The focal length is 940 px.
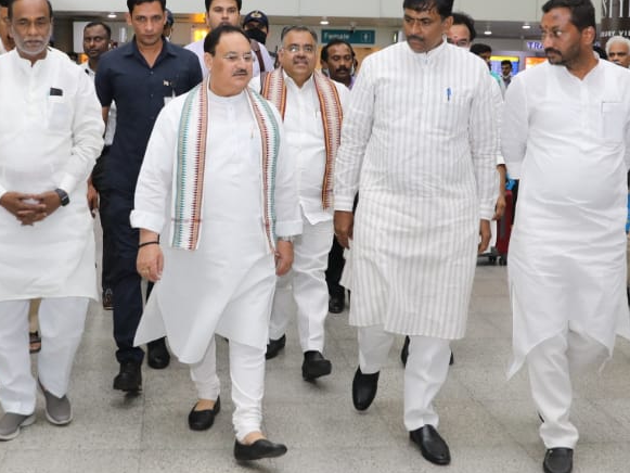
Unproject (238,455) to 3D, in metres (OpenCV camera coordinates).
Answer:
(-0.30, 0.82, 3.64)

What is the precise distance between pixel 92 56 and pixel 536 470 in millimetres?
4391

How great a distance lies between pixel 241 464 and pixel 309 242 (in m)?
1.52

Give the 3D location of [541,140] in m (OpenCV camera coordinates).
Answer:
(0.89, -0.39, 3.82)

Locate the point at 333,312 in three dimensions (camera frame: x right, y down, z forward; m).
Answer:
(0.12, 0.51, 6.44)

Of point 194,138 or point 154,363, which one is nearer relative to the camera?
point 194,138

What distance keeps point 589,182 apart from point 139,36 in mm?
2160

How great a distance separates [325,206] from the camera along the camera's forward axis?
4.97m

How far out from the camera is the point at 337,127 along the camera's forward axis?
4.97m

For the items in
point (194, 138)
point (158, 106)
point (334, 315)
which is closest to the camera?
point (194, 138)

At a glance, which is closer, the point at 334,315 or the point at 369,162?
the point at 369,162

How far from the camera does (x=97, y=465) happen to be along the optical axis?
3591mm

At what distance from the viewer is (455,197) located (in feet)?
12.7

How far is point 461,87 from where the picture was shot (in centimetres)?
384

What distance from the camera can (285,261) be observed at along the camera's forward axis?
12.4 ft

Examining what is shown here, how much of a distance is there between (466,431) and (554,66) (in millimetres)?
1575

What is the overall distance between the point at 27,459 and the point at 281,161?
4.96 ft

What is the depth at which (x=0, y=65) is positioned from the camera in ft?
12.4

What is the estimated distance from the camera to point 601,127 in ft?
12.3

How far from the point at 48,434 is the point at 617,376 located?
287 centimetres

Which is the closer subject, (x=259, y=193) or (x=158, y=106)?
(x=259, y=193)

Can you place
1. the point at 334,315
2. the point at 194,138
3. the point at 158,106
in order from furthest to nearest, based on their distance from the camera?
the point at 334,315 > the point at 158,106 > the point at 194,138

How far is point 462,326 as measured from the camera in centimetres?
388
